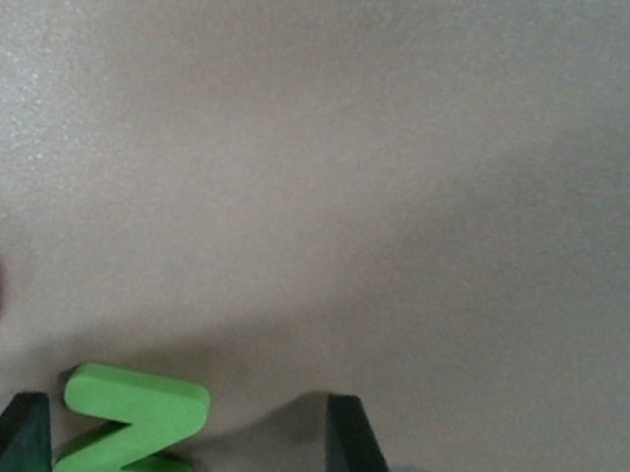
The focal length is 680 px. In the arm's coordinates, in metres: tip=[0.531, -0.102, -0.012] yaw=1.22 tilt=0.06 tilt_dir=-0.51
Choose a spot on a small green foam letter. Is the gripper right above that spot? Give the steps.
Small green foam letter: at (114, 464)
Spot straight below the gripper: (185, 448)
Gap right in the picture ≈ -0.014 m
Gap up in the picture ≈ 0.004 m
Picture right, in the arm's axes = (cos(yaw), sin(yaw)) = (cos(1.22), sin(1.22)) = (0.344, 0.939)
Picture up, in the arm's axes = (-sin(yaw), cos(yaw)) = (-0.939, 0.344)
Move = gap right × picture right + gap up × picture up = -0.014 × (0.344, 0.939) + 0.004 × (-0.939, 0.344) = (-0.009, -0.012) m
New position = tip + move = (0.531, -0.102) + (-0.009, -0.012) = (0.522, -0.114) m
Length of the move = √((-0.009)² + (-0.012)²) = 0.015 m
Lined up (within 0.02 m)? 0.015 < 0.02, so yes
